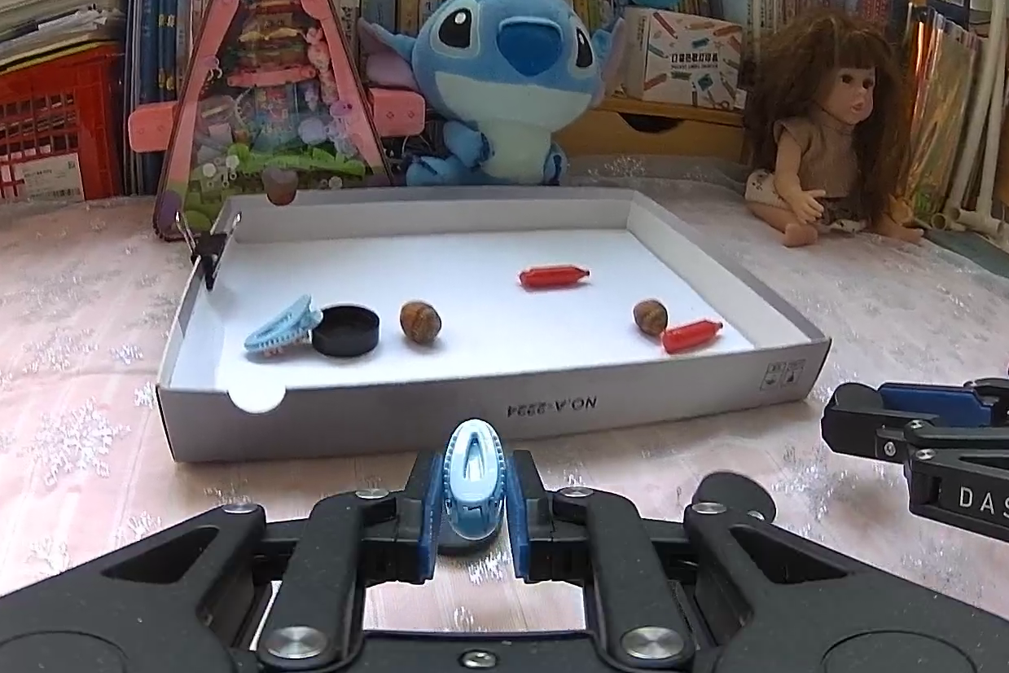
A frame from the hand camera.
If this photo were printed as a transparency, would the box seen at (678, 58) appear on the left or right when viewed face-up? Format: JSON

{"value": "right"}

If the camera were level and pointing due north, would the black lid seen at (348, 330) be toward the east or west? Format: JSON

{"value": "west"}

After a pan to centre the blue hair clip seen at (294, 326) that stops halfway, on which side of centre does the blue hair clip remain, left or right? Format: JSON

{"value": "left"}

